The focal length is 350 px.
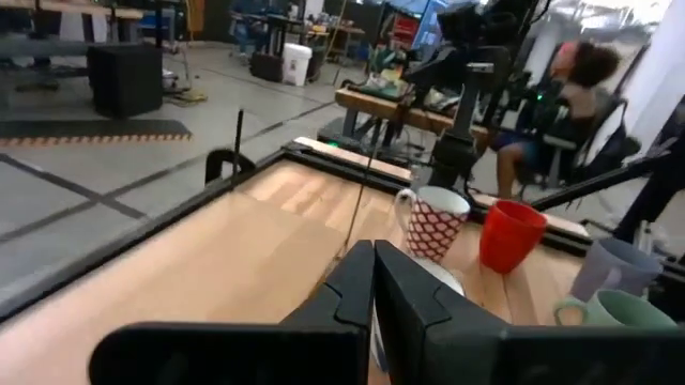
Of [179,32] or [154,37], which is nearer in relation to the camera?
[154,37]

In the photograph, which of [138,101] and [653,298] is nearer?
[653,298]

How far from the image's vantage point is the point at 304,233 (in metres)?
0.486

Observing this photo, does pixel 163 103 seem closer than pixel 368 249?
No

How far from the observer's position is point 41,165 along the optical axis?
2.110 meters

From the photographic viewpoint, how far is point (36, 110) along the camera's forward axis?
281.0cm

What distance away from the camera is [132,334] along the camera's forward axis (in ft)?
0.113

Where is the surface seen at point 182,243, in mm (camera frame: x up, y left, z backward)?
(-57, 195, -414)

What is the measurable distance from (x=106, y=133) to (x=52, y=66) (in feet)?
4.059

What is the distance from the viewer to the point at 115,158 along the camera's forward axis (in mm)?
2384

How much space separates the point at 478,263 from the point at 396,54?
2036mm

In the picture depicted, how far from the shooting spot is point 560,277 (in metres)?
0.607

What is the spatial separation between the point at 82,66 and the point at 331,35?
2.946 m

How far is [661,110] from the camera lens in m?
3.059

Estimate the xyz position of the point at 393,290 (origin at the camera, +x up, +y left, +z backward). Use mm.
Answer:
(-21, -11, -78)

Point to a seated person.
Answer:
[581, 102]

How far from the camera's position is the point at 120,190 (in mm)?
2055

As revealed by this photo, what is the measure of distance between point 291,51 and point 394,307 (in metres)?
5.510
